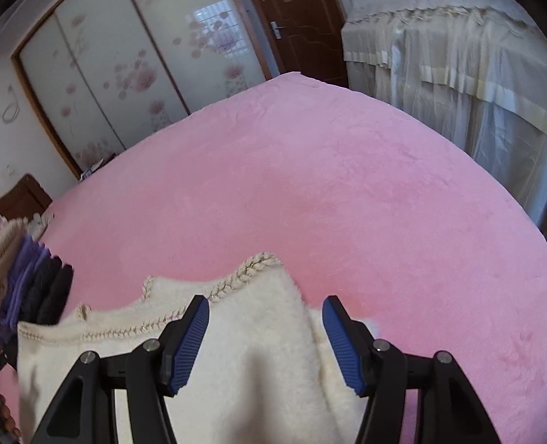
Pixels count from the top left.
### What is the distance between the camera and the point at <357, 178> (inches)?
The point at <357, 178> sits about 11.6 in away.

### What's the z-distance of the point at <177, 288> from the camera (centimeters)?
Depth: 24.4 cm.

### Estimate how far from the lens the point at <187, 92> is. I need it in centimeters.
It's 159.4 cm away.

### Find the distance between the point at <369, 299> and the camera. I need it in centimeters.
Around 18.0 cm.

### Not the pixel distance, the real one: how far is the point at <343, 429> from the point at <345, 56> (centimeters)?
They're about 185.2 cm apart.

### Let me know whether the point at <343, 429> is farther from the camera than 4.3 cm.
Yep.

